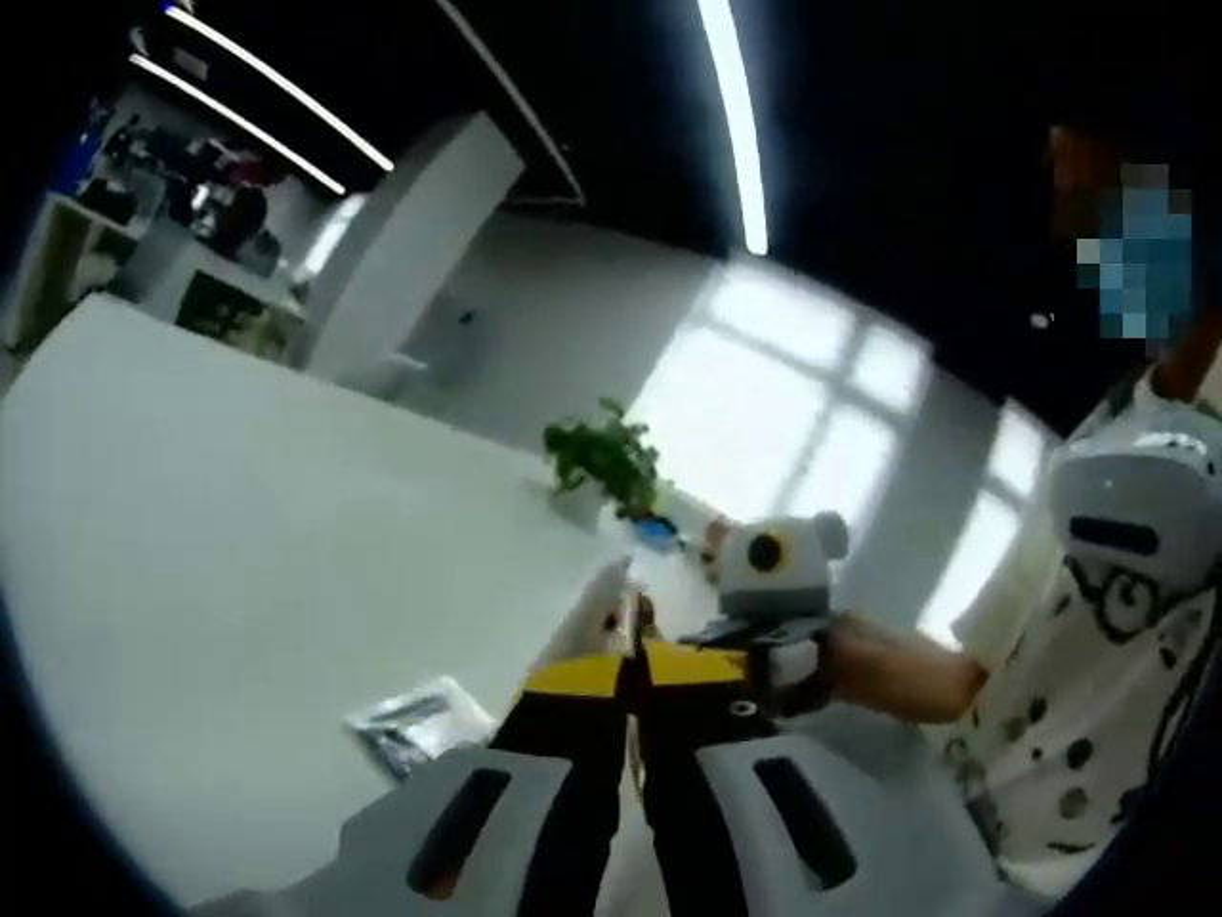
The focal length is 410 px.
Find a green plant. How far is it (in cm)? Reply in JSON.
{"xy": [608, 453], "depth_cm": 111.0}
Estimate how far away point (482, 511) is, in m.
0.77
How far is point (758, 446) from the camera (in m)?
2.47
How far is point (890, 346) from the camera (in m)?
2.29
